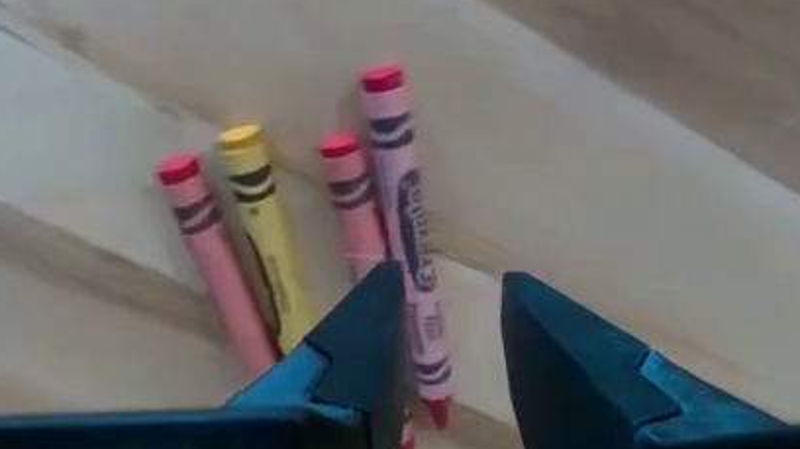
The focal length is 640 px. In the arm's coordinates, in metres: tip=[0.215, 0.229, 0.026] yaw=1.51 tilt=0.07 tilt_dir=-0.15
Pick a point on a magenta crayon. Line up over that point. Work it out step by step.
Magenta crayon: pixel (387, 99)
Going straight down, the gripper lands at: (458, 203)
Error right in the image: about -0.016 m
Error up in the image: about 0.025 m
Image right, in the arm's axes = (cos(yaw), sin(yaw)) = (cos(1.51), sin(1.51)) = (0.061, 0.998)
Image up, in the arm's axes = (-sin(yaw), cos(yaw)) = (-0.998, 0.061)
Move = error right * image right + error up * image up = -0.016 * (0.061, 0.998) + 0.025 * (-0.998, 0.061) = (-0.026, -0.014) m
Target = tip + move = (0.215, 0.229) + (-0.026, -0.014) = (0.189, 0.215) m
Length of the move = sqrt((-0.026)^2 + (-0.014)^2) = 0.030 m
Lined up to begin with (within 0.02 m)? 0.030 >= 0.02, so no
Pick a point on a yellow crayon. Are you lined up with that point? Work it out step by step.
Yellow crayon: pixel (251, 177)
Going straight down, the gripper lands at: (458, 203)
Error right in the image: about -0.043 m
Error up in the image: about 0.009 m
Image right, in the arm's axes = (cos(yaw), sin(yaw)) = (cos(1.51), sin(1.51)) = (0.061, 0.998)
Image up, in the arm's axes = (-sin(yaw), cos(yaw)) = (-0.998, 0.061)
Move = error right * image right + error up * image up = -0.043 * (0.061, 0.998) + 0.009 * (-0.998, 0.061) = (-0.012, -0.042) m
Target = tip + move = (0.215, 0.229) + (-0.012, -0.042) = (0.203, 0.187) m
Length of the move = sqrt((-0.012)^2 + (-0.042)^2) = 0.044 m
Lined up (within 0.02 m)? 0.044 >= 0.02, so no
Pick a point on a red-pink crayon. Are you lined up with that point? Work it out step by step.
Red-pink crayon: pixel (348, 175)
Going straight down, the gripper lands at: (458, 203)
Error right in the image: about -0.024 m
Error up in the image: about 0.009 m
Image right, in the arm's axes = (cos(yaw), sin(yaw)) = (cos(1.51), sin(1.51)) = (0.061, 0.998)
Image up, in the arm's axes = (-sin(yaw), cos(yaw)) = (-0.998, 0.061)
Move = error right * image right + error up * image up = -0.024 * (0.061, 0.998) + 0.009 * (-0.998, 0.061) = (-0.010, -0.023) m
Target = tip + move = (0.215, 0.229) + (-0.010, -0.023) = (0.205, 0.206) m
Length of the move = sqrt((-0.010)^2 + (-0.023)^2) = 0.025 m
Lined up (within 0.02 m)? 0.025 >= 0.02, so no
